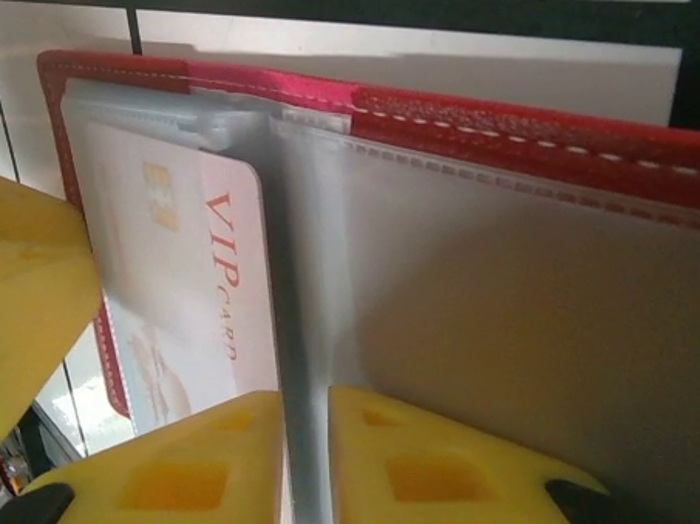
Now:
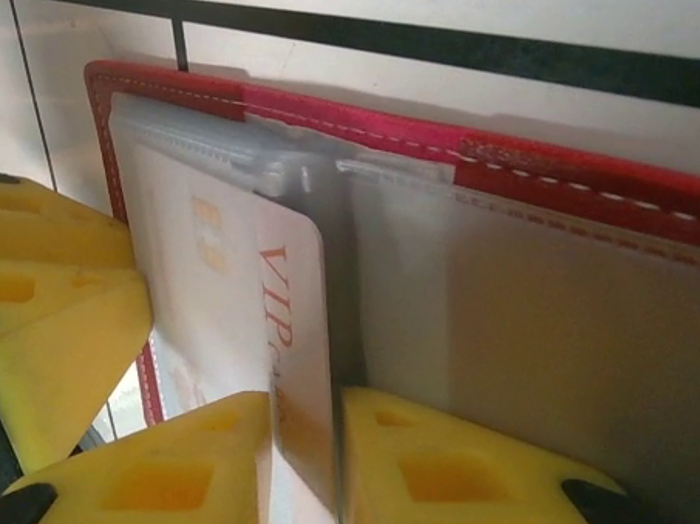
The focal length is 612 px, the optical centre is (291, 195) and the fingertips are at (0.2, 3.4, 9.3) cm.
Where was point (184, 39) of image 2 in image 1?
[138, 25]
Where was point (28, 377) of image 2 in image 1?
out of view
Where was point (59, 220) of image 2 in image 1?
[9, 200]
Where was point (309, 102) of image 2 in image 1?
[244, 70]
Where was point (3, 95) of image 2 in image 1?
out of view
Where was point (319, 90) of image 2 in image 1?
[252, 58]
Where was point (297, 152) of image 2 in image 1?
[236, 111]
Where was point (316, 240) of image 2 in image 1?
[255, 183]
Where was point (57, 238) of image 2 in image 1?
[8, 217]
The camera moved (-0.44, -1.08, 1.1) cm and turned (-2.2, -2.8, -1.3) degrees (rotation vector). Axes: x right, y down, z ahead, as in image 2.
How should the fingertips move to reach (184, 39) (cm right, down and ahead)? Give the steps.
Same point in image 1: (138, 25)
Lens distortion: small
Without the rotation = (138, 25) rotated by (2.2, 2.8, 1.3) degrees = (172, -2)
Parallax in y = -2 - 39 = -41 px
Pixels from centre = -2 - 195 = -197 px
Depth = (focal length * move down - pixels from centre * move ahead) / parallax = (612 * (-1.08) - (-197) * 1.1) / (-41) = (-660.96 - (-216.7)) / (-41) = -444.26 / (-41) = 10.8 cm
Right of the camera = (x - centre x) * depth / focal length = (184 - 291) * 10.8 / 612 = -1.9 cm
Down from the camera = (y - centre y) * depth / focal length = (39 - 195) * 10.8 / 612 = -2.8 cm
Offset = (right, down, depth) - fingertips = (-1.9, -2.8, 10.8) - (0.2, 3.4, 9.3) = (-2.1, -6.2, 1.5) cm
Would the fingertips close on that exact spot? no
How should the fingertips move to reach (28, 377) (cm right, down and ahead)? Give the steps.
Same point in image 1: out of view, so can't triangulate
Depth by eye ~ 10.2 cm
Right of the camera = (x - centre x) * depth / focal length = (28 - 291) * 10.2 / 612 = -4.4 cm
Down from the camera = (y - centre y) * depth / focal length = (377 - 195) * 10.2 / 612 = 3.0 cm
Offset = (right, down, depth) - fingertips = (-4.4, 3.0, 10.2) - (0.2, 3.4, 9.3) = (-4.6, -0.4, 0.9) cm
Would the fingertips close on that exact spot? maybe
